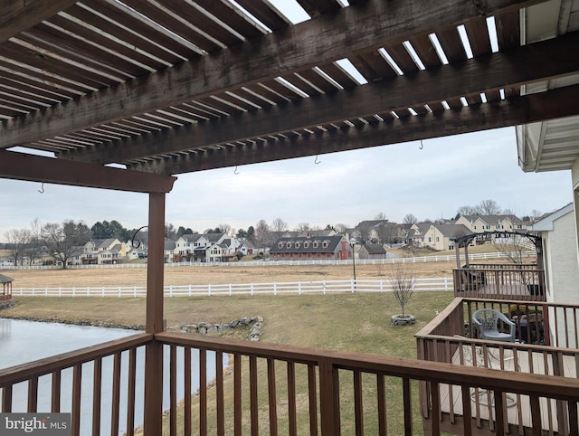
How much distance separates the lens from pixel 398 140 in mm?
2021

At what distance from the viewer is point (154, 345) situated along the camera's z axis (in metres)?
2.38

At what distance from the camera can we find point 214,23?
113 centimetres

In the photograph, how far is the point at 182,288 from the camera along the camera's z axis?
14172mm

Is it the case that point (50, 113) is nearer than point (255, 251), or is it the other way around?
point (50, 113)

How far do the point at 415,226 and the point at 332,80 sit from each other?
16083 mm

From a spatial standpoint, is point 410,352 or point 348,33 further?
point 410,352

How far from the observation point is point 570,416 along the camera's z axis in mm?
1323

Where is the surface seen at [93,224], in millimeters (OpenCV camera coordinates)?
(-2514, 87, 4414)

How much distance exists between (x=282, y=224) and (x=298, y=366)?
8.30m

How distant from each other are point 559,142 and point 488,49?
2.43m

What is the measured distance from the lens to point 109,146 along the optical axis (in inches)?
99.0

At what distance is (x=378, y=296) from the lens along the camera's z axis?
13.8m

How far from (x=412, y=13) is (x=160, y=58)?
3.06 feet

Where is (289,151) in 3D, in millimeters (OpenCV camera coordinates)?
(3, -449, 2324)

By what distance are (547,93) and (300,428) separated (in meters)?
6.23

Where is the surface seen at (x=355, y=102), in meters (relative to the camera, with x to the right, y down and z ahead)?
(0.31, -0.54, 1.60)

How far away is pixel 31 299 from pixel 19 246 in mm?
2185

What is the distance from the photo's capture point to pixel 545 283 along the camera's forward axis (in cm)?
805

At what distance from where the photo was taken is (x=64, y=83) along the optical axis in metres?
1.55

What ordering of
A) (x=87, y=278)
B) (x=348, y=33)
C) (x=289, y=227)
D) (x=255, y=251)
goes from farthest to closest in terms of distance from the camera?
(x=289, y=227) → (x=255, y=251) → (x=87, y=278) → (x=348, y=33)

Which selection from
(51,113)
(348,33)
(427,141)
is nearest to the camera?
(348,33)

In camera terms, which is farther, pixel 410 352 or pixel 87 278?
pixel 410 352
